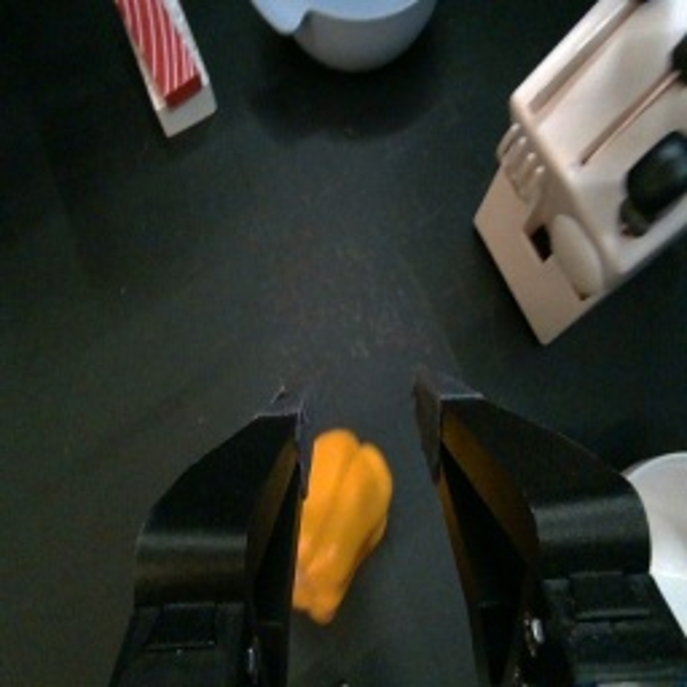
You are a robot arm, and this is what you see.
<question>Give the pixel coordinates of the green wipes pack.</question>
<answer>Can't see any green wipes pack.</answer>
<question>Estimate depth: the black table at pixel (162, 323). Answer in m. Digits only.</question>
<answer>0.236</answer>
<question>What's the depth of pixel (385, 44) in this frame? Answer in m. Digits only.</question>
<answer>0.238</answer>
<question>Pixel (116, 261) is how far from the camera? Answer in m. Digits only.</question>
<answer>0.245</answer>
